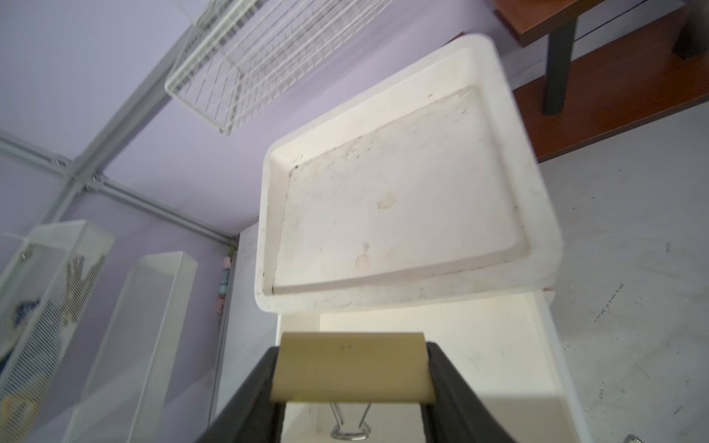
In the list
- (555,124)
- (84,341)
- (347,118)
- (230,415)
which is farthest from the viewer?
(84,341)

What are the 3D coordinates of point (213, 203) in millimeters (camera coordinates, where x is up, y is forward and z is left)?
(37, 722, 396)

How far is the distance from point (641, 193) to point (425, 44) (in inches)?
14.26

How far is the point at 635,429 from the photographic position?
25.6cm

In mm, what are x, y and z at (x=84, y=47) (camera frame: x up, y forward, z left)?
(247, 386, 415)

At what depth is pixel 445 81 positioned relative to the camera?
23.6cm

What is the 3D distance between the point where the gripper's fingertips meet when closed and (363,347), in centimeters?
2.1

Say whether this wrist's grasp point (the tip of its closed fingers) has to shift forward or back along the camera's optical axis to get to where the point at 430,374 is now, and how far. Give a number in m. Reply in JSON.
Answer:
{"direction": "back", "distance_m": 0.019}

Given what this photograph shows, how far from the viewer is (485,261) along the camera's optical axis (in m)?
0.171

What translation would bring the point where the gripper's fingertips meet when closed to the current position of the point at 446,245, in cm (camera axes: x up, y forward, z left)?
(3.0, 9.5, -7.3)

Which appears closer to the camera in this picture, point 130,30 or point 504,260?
point 504,260

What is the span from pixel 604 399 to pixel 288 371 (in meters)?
0.389

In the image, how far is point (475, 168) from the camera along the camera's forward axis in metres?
0.202

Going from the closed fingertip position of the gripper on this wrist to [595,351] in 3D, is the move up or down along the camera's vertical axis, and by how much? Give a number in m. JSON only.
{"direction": "down", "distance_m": 0.097}

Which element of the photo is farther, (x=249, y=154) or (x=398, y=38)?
(x=249, y=154)

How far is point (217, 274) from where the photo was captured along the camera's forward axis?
802mm

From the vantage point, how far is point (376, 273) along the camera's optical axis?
213 mm

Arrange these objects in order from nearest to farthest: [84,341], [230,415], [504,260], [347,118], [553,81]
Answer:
[230,415]
[504,260]
[347,118]
[553,81]
[84,341]

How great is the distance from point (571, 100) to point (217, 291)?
37.45 inches

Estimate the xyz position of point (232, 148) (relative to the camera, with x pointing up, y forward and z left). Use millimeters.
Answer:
(148, 574, 272)

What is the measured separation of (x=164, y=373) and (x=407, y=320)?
1.660ft

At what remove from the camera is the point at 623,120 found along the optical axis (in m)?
0.353

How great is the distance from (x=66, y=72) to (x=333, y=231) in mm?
537

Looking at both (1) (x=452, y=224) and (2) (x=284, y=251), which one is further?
(2) (x=284, y=251)

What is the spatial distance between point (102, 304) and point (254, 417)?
0.726 metres

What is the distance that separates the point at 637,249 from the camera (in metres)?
0.307

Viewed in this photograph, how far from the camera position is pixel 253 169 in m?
0.628
